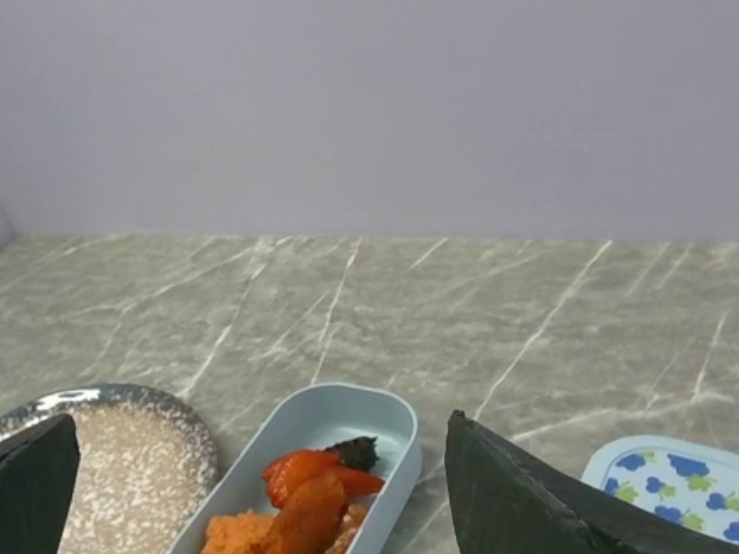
How far away is the round speckled plate at [145, 472] from the hand's fingertips (centimeters)? -> 36.2
am i left of the blue patterned lid at [707, 489]
Reply YES or NO. -> YES
From the tips of the fingers, how far forward along the approach axis is the blue patterned lid at [707, 489] (centimeters)? -> 9.7
